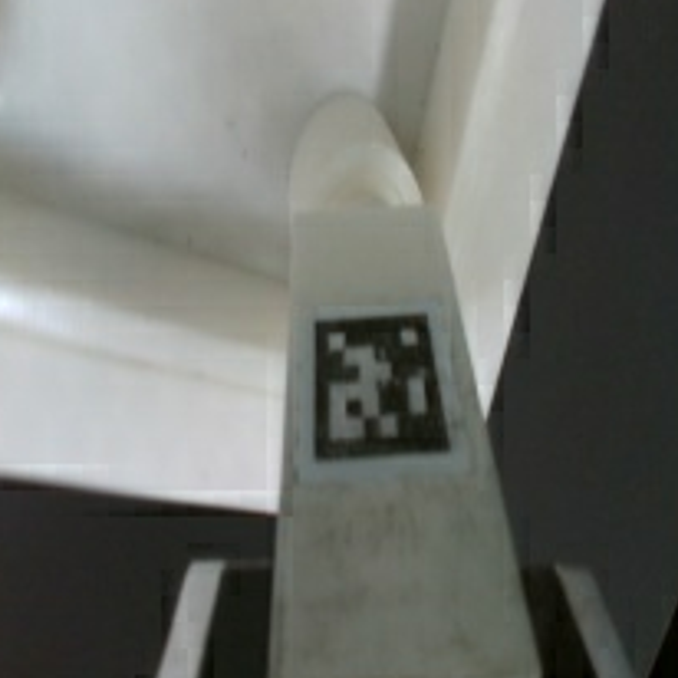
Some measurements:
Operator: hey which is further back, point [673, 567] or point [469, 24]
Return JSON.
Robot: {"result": "point [673, 567]"}
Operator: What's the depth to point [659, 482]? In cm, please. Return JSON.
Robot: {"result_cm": 21.5}
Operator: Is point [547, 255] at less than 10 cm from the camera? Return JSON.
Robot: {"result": false}
